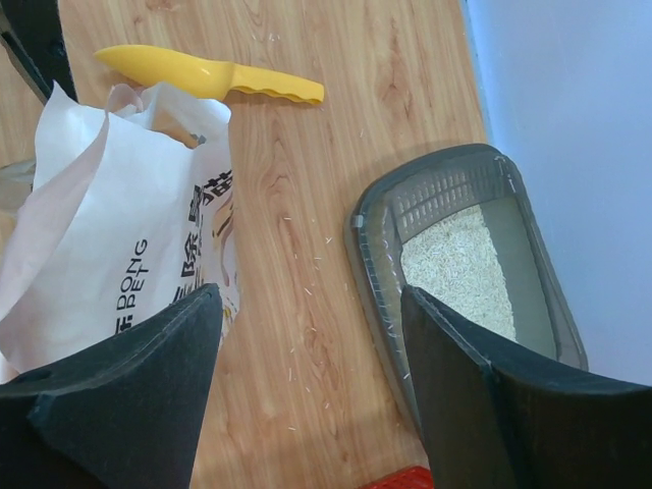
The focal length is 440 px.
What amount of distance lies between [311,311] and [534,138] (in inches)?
15.61

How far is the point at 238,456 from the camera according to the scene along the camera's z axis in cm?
44.4

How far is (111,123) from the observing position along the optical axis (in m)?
0.168

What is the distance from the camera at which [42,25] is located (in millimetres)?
162

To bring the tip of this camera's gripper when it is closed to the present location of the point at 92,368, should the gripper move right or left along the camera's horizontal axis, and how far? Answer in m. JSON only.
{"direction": "left", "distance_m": 0.032}

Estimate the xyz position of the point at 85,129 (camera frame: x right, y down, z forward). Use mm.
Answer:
(-95, -45, 169)

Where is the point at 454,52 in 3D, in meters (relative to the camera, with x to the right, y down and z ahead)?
(0.181, -0.270, 0.616)

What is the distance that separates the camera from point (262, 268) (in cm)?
46.4

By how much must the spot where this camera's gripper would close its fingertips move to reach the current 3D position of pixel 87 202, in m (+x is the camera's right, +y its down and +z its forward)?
(-0.076, -0.032, 0.006)

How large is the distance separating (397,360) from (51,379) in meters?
0.427

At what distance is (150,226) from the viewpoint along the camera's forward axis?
0.185 meters

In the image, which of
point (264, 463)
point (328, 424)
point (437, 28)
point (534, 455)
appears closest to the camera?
point (534, 455)

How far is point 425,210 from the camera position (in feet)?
1.587

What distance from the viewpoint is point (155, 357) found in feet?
0.284

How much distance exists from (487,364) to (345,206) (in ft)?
1.451

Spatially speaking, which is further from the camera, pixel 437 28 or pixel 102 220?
pixel 437 28

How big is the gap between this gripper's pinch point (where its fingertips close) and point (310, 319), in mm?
348

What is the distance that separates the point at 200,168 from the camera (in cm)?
21.8

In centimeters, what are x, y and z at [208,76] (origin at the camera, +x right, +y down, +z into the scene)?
(-10.6, -15.0, 38.8)

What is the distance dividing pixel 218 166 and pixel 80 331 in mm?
114

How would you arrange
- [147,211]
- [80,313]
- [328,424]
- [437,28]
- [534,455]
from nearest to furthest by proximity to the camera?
[534,455] → [80,313] → [147,211] → [328,424] → [437,28]

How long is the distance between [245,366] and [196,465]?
0.340 ft

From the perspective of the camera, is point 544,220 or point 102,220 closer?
point 102,220

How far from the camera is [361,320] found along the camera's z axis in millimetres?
524

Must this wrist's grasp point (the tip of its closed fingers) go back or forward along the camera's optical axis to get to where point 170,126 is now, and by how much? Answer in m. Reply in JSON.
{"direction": "forward", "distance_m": 0.071}

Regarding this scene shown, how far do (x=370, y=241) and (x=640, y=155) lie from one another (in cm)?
33.7
